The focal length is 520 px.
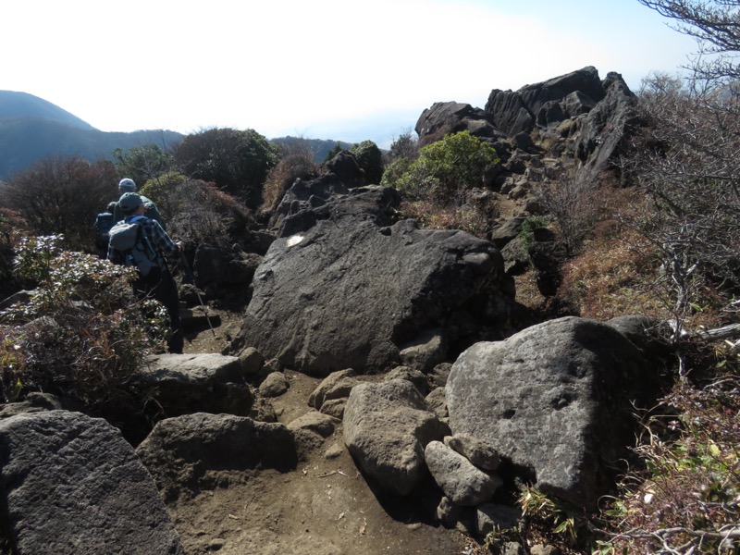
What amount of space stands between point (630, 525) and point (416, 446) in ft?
4.85

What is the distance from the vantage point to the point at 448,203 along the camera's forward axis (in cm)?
1149

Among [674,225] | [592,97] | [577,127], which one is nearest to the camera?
[674,225]

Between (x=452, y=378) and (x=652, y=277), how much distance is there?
150 inches

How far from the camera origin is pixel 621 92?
14.1 meters

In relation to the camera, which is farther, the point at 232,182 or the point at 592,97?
the point at 592,97

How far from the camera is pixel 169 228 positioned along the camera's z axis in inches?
436

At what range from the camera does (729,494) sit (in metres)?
2.61

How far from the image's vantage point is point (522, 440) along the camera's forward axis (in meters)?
3.59

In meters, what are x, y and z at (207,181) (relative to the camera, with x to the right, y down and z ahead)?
(-4.79, -2.82, 15.20)

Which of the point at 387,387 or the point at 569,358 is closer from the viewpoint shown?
the point at 569,358

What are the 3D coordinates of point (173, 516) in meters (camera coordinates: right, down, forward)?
(-1.32, 1.61, 3.46)

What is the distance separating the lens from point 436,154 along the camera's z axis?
1245cm

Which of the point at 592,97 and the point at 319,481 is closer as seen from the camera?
the point at 319,481

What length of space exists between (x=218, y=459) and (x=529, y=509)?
2.24 metres

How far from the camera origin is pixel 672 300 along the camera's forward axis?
541 centimetres

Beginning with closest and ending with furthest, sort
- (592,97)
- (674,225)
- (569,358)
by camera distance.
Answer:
1. (569,358)
2. (674,225)
3. (592,97)

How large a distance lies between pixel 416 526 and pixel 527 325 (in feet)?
12.0

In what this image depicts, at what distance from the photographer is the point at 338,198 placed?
28.7 ft

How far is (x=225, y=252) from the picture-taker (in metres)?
9.41

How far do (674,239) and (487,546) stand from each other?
3614mm

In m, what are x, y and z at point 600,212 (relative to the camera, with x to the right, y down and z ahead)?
(4.00, -1.13, 8.92)

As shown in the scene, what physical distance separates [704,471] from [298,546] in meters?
2.44
